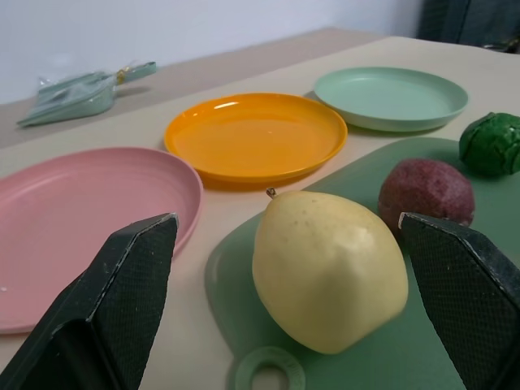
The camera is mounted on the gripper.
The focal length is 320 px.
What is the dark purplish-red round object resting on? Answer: It is resting on the green board or mat.
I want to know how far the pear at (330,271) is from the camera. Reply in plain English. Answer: Somewhere near 14 centimeters.
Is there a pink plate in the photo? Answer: Yes, there is a pink plate.
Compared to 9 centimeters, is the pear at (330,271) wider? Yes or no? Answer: no
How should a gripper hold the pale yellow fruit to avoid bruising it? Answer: Gently, around its sides
